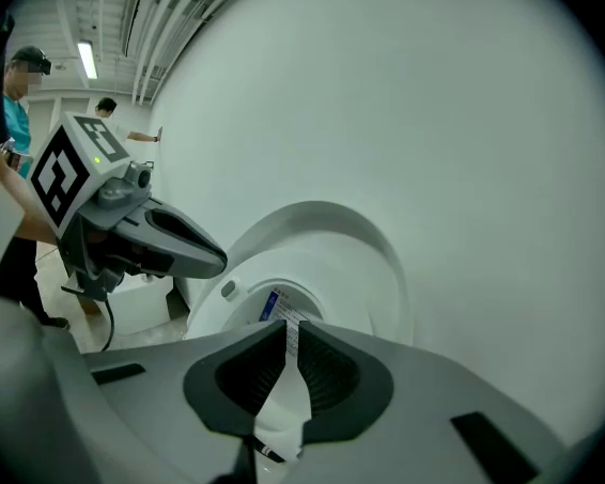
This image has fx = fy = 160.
Relative to the camera, point <337, 317> sits at a depth of 7.9in.
The camera is separated from point <241, 165> by 18.3in.
distance from point <241, 165> to point <381, 336> is roughly 21.8in
